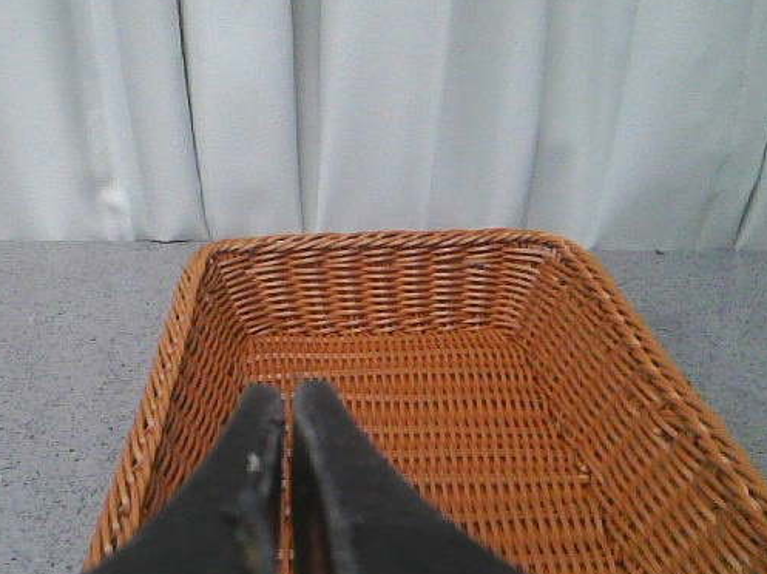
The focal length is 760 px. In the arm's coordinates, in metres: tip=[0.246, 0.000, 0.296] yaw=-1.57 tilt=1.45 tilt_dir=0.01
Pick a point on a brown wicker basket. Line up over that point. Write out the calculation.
Brown wicker basket: at (491, 358)
Spot straight below the gripper: below the image
Error right in the image ≈ 0.131 m
Error up in the image ≈ 0.288 m
Image right, in the arm's axes = (cos(yaw), sin(yaw)) = (cos(-1.57), sin(-1.57)) = (0.001, -1.000)
Image up, in the arm's axes = (-sin(yaw), cos(yaw)) = (1.000, 0.001)
Move = error right × image right + error up × image up = 0.131 × (0.001, -1.000) + 0.288 × (1.000, 0.001) = (0.288, -0.131) m
Target = tip + move = (0.246, 0.000) + (0.288, -0.131) = (0.534, -0.131) m
Length of the move = √(0.288² + (-0.131)²) = 0.316 m
Lined up to begin with (within 0.02 m)? 0.316 ≥ 0.02, so no
